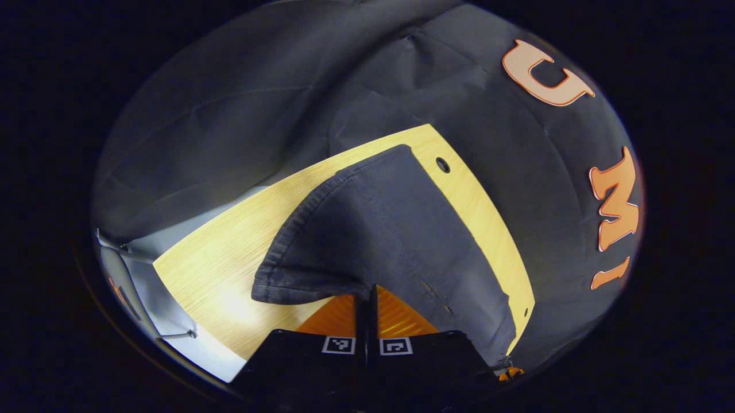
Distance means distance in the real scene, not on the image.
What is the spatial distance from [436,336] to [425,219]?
280mm

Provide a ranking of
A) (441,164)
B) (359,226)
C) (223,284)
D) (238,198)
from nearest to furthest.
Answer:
1. (223,284)
2. (359,226)
3. (441,164)
4. (238,198)

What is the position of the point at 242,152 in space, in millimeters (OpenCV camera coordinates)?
(-478, -254, 559)

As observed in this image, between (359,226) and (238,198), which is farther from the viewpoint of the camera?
(238,198)

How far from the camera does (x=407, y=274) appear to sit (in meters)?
0.258

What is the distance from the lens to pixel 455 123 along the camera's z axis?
0.542m

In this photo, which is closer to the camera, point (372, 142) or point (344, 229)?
point (344, 229)

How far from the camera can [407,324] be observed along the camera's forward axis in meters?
0.083

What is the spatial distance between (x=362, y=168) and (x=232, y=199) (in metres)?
0.872

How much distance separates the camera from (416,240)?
295 mm

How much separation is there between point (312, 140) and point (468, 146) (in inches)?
26.38

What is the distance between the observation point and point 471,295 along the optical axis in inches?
12.05

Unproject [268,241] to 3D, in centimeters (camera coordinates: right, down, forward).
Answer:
(-11.9, 4.3, 19.8)

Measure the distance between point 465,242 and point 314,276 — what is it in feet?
1.097

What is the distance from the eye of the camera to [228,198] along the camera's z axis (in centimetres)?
76.0

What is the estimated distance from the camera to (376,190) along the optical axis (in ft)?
0.971

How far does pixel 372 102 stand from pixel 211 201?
908 millimetres

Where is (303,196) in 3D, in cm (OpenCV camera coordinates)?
(-8.8, -2.2, 24.6)

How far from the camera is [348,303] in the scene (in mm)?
110

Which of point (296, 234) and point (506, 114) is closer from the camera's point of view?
point (296, 234)

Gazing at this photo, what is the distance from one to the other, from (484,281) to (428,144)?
44.7 centimetres

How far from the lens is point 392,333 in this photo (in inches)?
2.96

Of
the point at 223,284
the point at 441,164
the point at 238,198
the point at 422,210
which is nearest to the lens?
the point at 223,284
